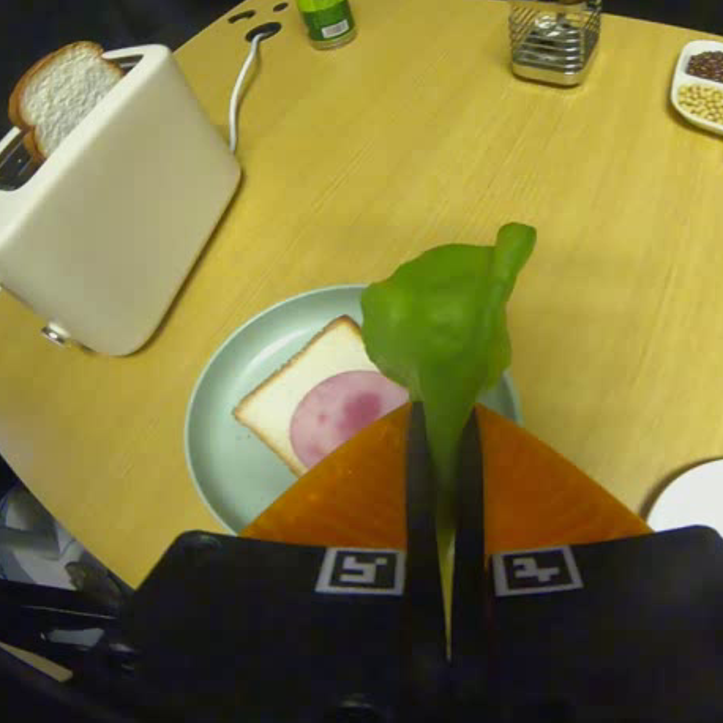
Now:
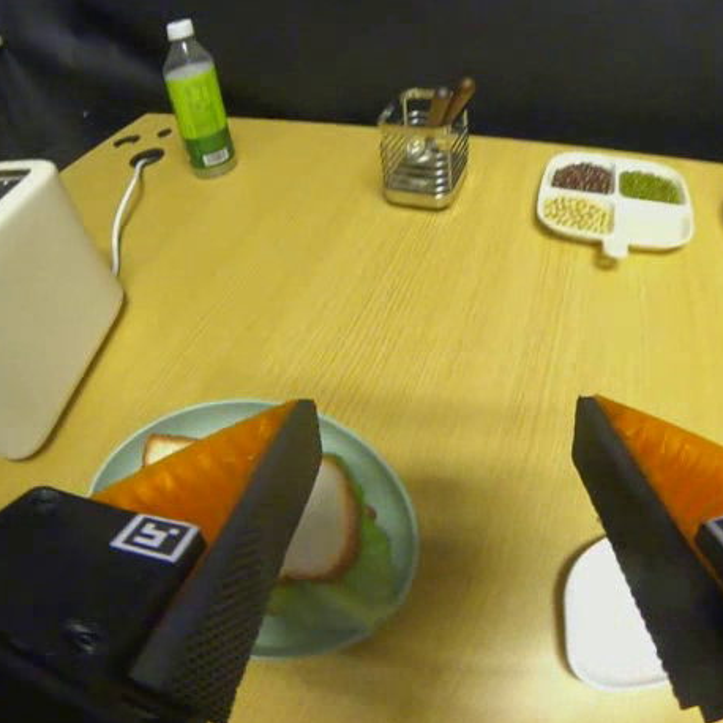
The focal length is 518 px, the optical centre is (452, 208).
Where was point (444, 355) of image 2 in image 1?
[569, 242]
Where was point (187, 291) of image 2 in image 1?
[307, 167]
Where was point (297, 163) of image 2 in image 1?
[422, 37]
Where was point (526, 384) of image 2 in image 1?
[649, 280]
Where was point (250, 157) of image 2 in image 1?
[371, 27]
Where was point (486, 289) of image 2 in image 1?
[617, 176]
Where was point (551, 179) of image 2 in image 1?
[686, 65]
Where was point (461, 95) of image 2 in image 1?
out of view
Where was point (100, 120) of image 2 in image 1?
out of view
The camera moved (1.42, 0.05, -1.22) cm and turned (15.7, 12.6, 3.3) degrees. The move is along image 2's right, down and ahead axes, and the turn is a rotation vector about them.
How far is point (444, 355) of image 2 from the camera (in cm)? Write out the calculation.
Match in image 1: (569, 242)
Lens distortion: too large to triangulate
Depth ≈ 36.2 cm
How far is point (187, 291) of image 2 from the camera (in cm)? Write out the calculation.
Match in image 1: (307, 167)
Lens distortion: too large to triangulate
Depth ≈ 41.6 cm
